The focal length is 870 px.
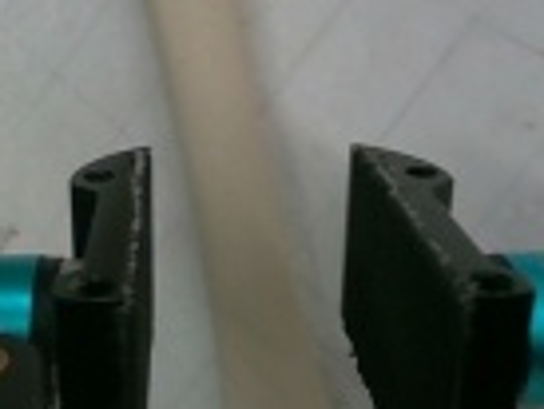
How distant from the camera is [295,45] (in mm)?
143

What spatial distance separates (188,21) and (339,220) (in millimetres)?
44

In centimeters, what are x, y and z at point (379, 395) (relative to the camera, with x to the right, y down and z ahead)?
(1.1, 2.1, 9.7)

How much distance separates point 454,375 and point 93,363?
3.1cm

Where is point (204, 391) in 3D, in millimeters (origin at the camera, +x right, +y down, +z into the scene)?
(-11, 30, 138)

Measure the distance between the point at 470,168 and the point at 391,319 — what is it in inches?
1.72

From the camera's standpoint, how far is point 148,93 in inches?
5.92

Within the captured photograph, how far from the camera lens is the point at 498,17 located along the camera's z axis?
132 millimetres

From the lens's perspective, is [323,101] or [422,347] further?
[323,101]

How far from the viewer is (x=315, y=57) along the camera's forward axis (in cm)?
14.1

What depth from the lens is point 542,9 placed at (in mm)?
130

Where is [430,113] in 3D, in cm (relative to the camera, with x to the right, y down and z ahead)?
(2.3, -1.4, 13.3)

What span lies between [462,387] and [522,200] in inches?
2.17

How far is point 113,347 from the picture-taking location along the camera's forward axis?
6.6cm

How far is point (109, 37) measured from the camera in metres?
0.155

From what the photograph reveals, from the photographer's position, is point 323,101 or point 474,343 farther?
point 323,101

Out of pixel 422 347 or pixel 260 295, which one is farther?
pixel 260 295

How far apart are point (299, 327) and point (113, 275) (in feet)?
0.223

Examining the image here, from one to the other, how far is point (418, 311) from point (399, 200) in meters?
0.012

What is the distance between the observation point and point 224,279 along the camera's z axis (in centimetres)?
13.8

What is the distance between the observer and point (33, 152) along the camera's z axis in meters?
0.157
